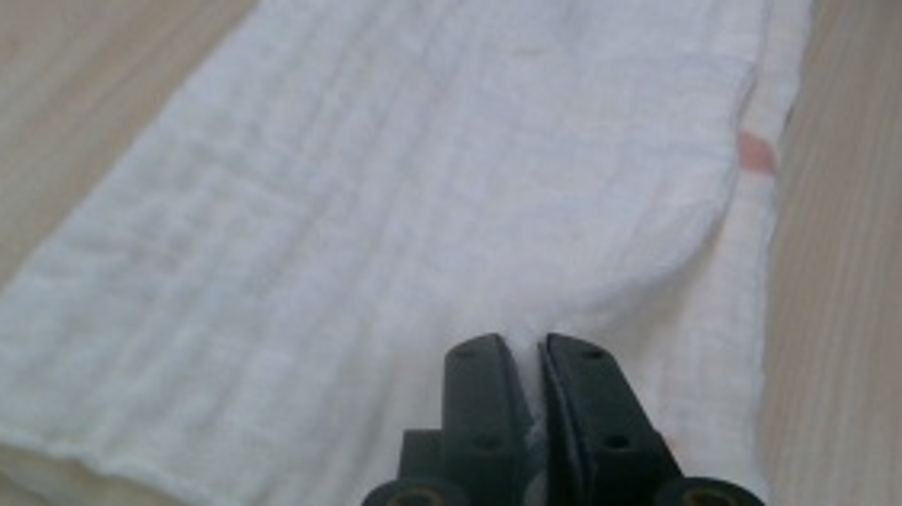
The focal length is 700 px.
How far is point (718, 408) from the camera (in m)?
0.146
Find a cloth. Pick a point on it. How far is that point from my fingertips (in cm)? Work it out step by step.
Where the fingertips would meet: pixel (516, 395), depth ≈ 11.4 cm
Cloth: pixel (430, 168), depth ≈ 16.2 cm
Forward = object depth - fingertip depth = 16.2 - 11.4 = 4.8 cm
Right of the fingertips ≈ -1.6 cm
Down from the fingertips ≈ -5.0 cm
Straight-line distance = √(forward² + right² + down²) = √(4.8² + (-1.6)² + (-5.0)²) = 7.1 cm
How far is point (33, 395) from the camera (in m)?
0.117
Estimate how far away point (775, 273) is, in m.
0.170
